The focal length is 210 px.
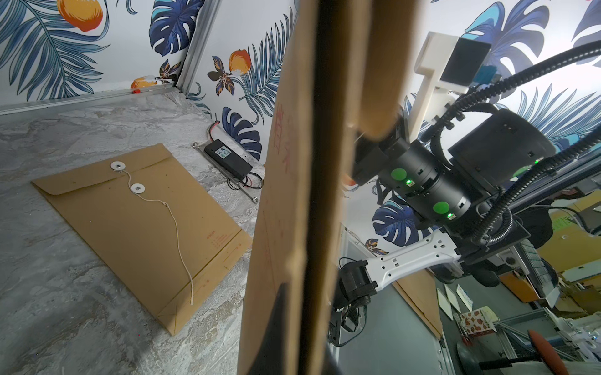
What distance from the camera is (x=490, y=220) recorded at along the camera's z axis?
237 millimetres

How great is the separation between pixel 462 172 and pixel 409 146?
6.7cm

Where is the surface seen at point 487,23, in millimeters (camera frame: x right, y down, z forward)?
(437, -328, 478)

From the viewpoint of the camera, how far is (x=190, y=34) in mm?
681

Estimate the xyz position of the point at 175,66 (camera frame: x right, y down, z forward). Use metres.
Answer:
(-0.418, -0.361, 0.732)

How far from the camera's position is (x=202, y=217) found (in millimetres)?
495

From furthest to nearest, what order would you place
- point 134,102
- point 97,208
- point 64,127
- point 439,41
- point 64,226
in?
point 134,102 > point 64,127 > point 97,208 > point 64,226 > point 439,41

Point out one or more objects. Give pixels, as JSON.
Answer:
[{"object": "bag", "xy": [292, 194]}]

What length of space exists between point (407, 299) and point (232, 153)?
81.2 cm

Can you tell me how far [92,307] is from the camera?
0.305 metres

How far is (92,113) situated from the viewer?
0.484 metres

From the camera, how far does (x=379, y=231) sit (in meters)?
0.800

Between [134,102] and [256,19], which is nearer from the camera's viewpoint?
[134,102]

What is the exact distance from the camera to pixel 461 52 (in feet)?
0.608

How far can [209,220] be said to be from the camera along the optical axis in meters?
0.504

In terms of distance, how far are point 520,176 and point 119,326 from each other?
1.800ft

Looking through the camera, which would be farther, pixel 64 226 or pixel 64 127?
pixel 64 127

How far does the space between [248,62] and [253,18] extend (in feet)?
0.381
